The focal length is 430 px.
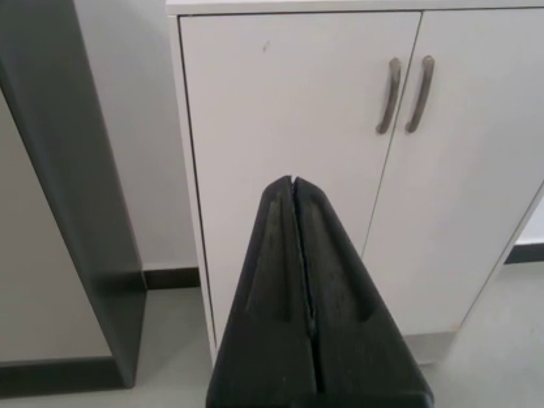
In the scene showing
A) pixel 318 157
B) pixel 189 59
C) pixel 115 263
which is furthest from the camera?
pixel 115 263

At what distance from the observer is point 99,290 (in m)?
0.672

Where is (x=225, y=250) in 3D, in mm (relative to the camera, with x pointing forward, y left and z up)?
(617, 69, -67)

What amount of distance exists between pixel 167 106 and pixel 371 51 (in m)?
0.409

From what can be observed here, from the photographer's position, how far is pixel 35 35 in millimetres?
483

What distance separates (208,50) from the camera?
16.63 inches

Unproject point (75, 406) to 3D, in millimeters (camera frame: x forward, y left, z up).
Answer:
(832, 389, -398)

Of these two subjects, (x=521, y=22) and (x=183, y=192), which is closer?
(x=521, y=22)

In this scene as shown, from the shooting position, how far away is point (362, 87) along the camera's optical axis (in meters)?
0.473

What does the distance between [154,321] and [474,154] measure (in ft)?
2.420

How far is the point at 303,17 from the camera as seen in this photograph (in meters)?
0.414

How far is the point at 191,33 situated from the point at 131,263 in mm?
601

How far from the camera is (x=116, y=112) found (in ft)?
2.432

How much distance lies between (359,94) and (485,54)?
0.135 m

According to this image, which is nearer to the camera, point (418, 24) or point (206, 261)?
point (418, 24)

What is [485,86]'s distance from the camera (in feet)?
1.604

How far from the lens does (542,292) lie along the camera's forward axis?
1.059 meters

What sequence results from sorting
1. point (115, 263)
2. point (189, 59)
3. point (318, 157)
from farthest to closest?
point (115, 263)
point (318, 157)
point (189, 59)

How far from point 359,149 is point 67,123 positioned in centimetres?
38.1

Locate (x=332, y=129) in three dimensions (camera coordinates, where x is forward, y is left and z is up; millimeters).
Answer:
(505, -68, 86)

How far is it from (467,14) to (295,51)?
0.172m

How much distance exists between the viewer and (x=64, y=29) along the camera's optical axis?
57.4 centimetres

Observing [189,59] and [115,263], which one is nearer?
[189,59]
